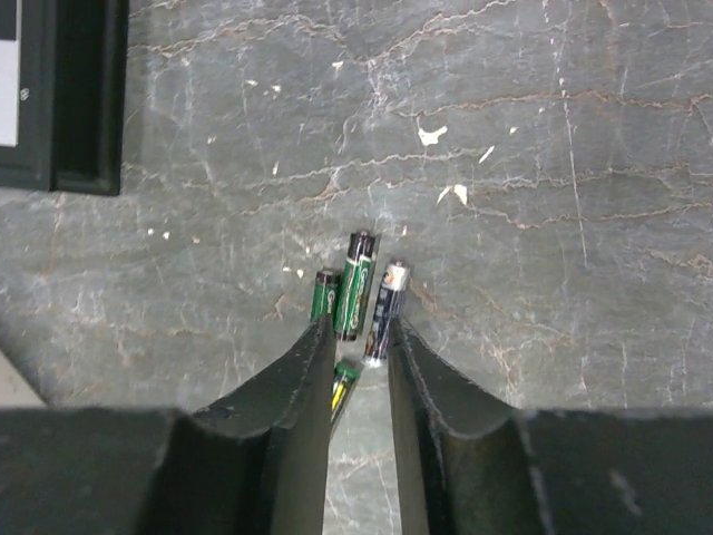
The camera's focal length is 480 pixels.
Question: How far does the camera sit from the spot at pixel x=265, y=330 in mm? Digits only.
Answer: 204

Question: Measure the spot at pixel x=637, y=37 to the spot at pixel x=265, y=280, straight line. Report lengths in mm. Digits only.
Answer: 169

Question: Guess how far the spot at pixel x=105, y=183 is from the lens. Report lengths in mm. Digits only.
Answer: 204

